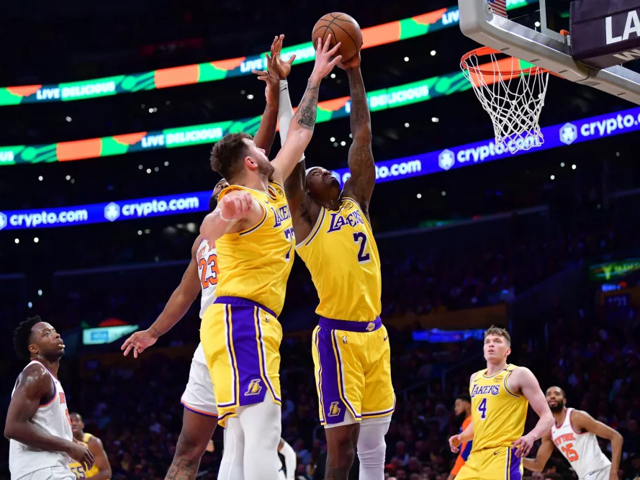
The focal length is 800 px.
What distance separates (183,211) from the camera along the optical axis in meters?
25.2

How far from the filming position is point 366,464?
17.0ft

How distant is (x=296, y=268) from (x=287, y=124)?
66.2 feet

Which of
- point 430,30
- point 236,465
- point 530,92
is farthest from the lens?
point 430,30

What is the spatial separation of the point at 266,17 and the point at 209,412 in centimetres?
2339

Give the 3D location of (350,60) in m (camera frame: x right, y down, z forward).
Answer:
(0.21, -1.20, 5.38)

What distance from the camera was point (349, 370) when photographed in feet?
16.6

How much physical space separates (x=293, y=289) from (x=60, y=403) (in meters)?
18.2

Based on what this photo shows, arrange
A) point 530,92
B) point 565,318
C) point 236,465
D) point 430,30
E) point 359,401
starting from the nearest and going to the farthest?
point 236,465 < point 359,401 < point 530,92 < point 565,318 < point 430,30

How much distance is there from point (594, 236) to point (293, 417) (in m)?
8.27

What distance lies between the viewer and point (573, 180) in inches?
904

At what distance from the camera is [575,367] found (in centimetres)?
1450

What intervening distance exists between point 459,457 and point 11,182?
23.3 metres

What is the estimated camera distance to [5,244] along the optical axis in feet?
95.3

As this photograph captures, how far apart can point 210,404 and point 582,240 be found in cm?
1601

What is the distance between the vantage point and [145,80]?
83.3 ft

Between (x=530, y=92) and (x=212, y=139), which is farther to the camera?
(x=212, y=139)

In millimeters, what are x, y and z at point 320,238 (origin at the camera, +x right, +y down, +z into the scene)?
(5, -9, 5258)

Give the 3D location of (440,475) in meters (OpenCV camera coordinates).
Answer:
(1.93, 3.78, 12.93)

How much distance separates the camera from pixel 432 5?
2344cm

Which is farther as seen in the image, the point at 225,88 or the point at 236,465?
the point at 225,88

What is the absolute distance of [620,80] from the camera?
596 centimetres
